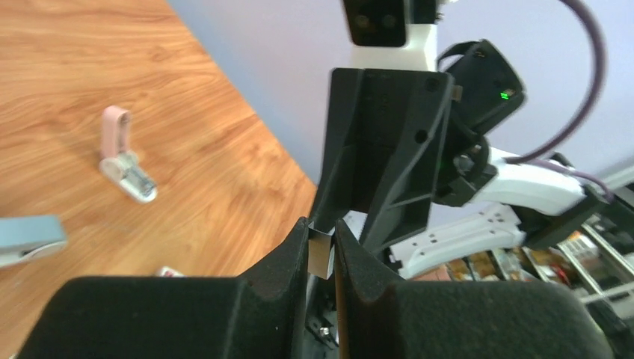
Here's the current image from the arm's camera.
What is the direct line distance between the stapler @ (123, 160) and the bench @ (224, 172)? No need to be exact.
approx 18 cm
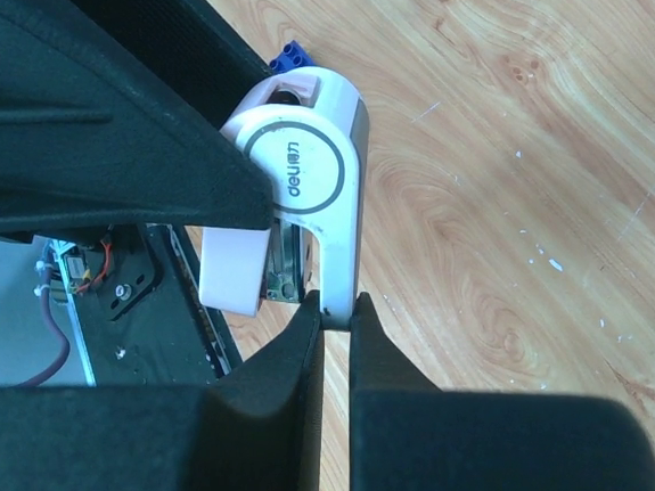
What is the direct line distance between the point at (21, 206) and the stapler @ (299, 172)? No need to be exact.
approx 6 cm
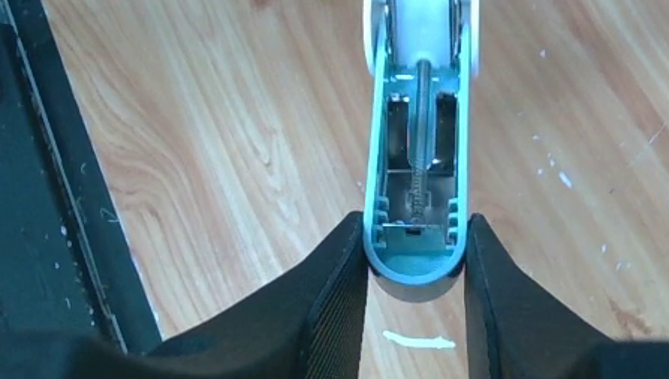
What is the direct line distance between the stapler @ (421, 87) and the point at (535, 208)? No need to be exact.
approx 18 cm
